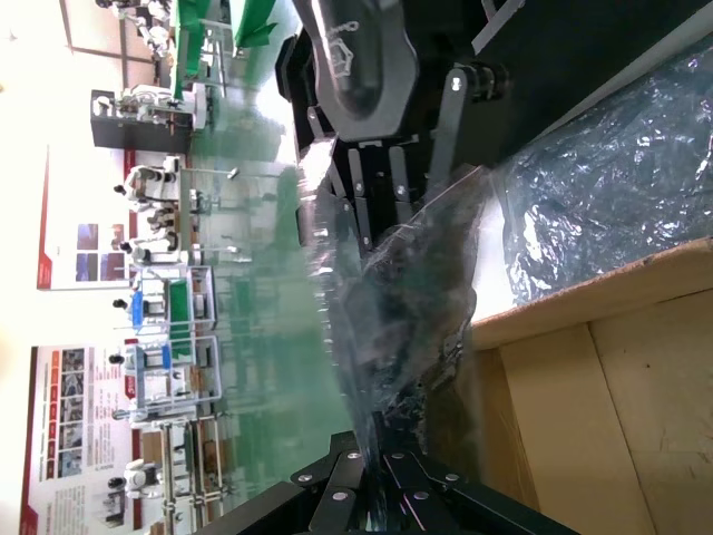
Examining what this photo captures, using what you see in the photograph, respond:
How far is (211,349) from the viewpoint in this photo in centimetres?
611.8

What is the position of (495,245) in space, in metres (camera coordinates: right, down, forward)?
(0.167, -0.023, 0.515)

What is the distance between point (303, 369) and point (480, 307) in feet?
9.61

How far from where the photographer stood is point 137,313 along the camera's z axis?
5.99 m

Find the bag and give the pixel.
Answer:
[390,290]

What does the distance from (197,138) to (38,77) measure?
248.8cm

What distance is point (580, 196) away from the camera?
415 millimetres

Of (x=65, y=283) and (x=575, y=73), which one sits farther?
(x=65, y=283)

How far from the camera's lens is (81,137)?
6.73 metres

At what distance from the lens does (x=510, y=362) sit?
49.8 cm

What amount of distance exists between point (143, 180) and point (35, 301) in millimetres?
3327

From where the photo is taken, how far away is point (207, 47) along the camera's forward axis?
227.85 inches

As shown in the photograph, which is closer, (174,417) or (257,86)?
(257,86)

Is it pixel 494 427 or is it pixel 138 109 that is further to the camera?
pixel 138 109

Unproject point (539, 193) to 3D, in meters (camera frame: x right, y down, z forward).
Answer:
(0.195, -0.075, 0.456)

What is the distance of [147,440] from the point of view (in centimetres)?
566.2

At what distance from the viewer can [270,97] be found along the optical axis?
3.95 meters

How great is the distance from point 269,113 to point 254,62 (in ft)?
2.61
